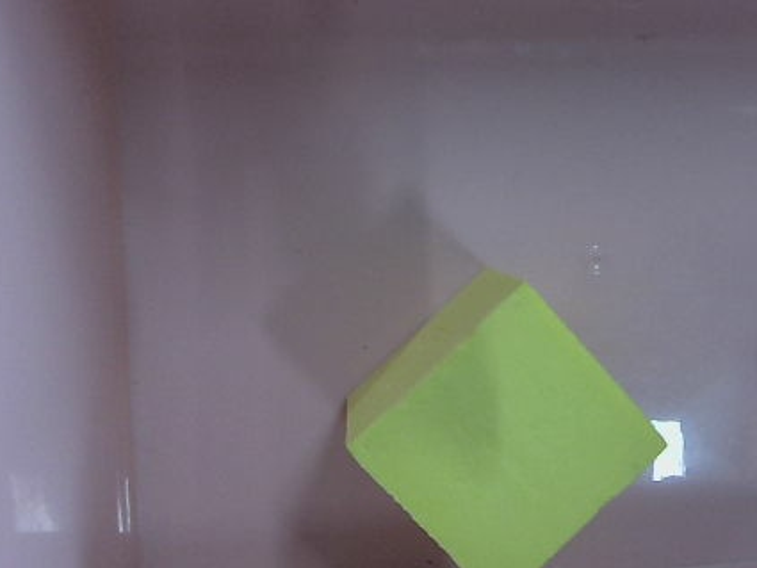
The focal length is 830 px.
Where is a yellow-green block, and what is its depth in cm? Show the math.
Pixel: (497, 431)
Endpoints: (412, 515), (585, 348)
Apparent span = sqrt((585 - 412)^2 + (515 - 348)^2) = 240 px
Physical span ≈ 6.2 cm
Depth = focal length * physical span / apparent span = 830 * 6.2 / 240 = 21.4 cm
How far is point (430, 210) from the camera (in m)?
0.27
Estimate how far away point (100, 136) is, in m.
0.24
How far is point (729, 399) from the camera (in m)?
0.29
